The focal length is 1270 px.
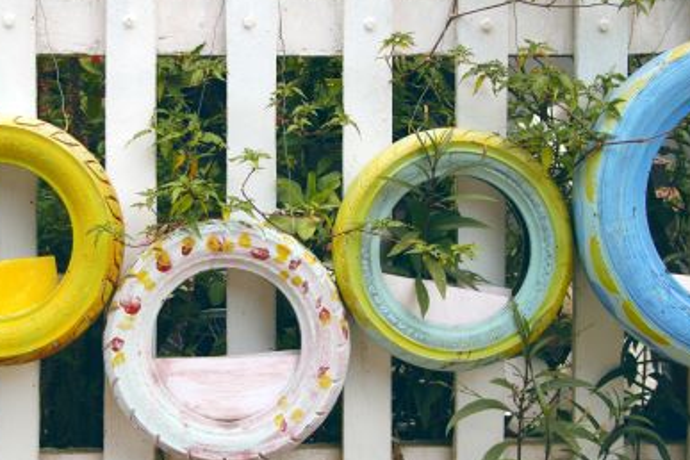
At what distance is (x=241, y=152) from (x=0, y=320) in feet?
2.00

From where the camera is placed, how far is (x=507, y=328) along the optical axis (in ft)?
8.70

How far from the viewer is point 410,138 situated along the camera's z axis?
2618mm

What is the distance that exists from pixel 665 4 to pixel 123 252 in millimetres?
1283

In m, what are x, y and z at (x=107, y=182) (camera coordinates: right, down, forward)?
(-0.48, -0.10, 2.57)

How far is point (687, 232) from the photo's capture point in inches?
115

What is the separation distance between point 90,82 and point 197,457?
0.90 meters

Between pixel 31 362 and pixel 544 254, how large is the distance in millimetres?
1098

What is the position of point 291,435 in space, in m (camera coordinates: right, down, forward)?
(-0.11, 0.42, 2.58)

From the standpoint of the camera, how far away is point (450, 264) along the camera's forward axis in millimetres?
2632

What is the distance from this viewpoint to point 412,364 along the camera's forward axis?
9.05 ft

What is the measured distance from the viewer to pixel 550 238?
2655 mm

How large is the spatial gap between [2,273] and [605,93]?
131cm

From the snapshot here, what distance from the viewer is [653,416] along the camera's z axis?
2.92m

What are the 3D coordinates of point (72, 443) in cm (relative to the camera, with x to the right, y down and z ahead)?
(-63, 49, 291)

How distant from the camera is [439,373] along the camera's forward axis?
9.40 feet

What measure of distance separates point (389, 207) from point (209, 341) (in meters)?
0.69

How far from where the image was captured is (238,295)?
2.73m
